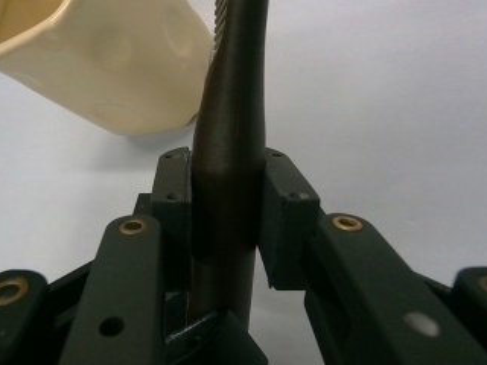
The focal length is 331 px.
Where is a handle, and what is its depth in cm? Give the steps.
Position in the image: (233, 152)
Edge pixels: (191, 162), (263, 164)
Size in the image = sqrt((263 - 191)^2 + (164 - 162)^2) = 72 px
Real size ≈ 2.0 cm
Distance = focal length * real size / size in the image = 331 * 2.0 / 72 = 9.2 cm
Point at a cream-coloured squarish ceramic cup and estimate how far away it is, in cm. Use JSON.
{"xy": [96, 63], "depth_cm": 15.9}
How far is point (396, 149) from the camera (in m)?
0.16
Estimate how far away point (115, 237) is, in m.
0.07
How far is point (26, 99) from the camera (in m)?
0.37
